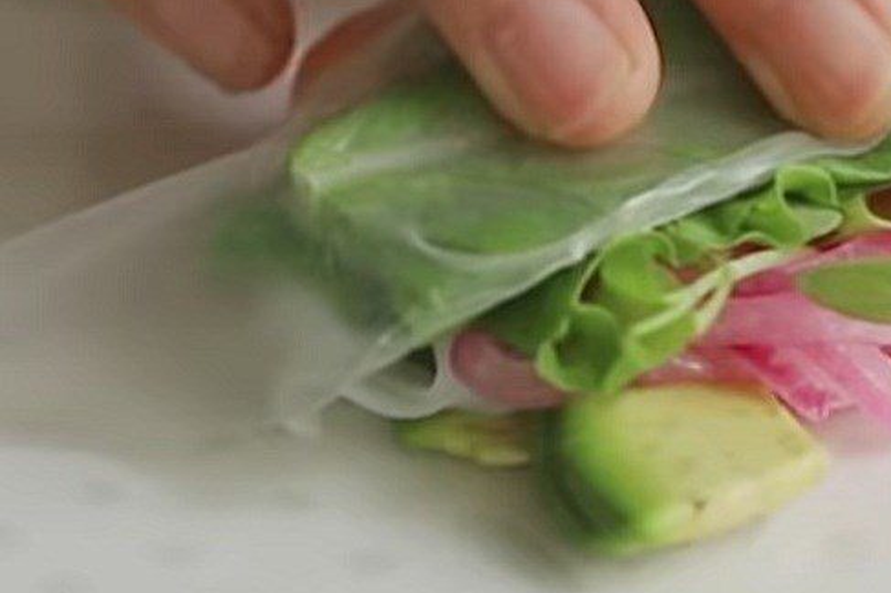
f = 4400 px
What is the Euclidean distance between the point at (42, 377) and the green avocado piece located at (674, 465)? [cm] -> 6.0
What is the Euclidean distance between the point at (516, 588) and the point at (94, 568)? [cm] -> 3.6
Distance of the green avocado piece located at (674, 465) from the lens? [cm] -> 37.4
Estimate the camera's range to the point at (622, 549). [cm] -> 36.7
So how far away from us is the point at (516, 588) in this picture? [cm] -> 36.8
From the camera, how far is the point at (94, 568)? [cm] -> 37.0
